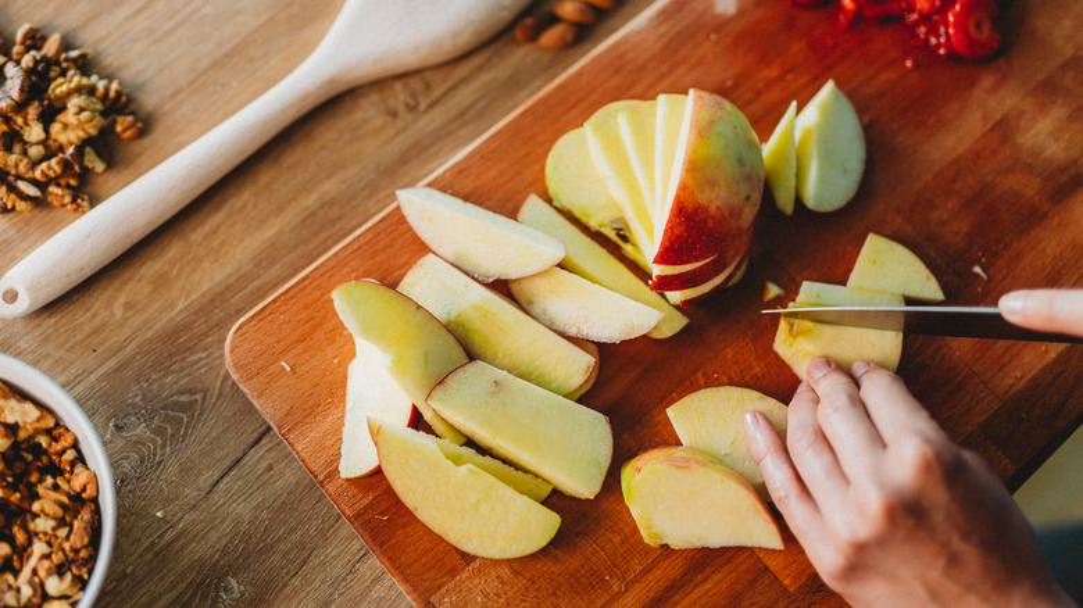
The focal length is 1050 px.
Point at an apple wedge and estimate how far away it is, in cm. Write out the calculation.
Pixel: (496, 326)
Edge pixels: (408, 271), (582, 383)
Size in pixels = sqrt((582 - 408)^2 + (383 - 271)^2) = 207 px
True size ≈ 6.8 cm
Distance from the camera = focal length * true size / size in pixels = 1050 * 6.8 / 207 = 34.5 cm
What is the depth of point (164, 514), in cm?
35.4
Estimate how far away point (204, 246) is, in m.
0.373
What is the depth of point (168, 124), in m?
0.383
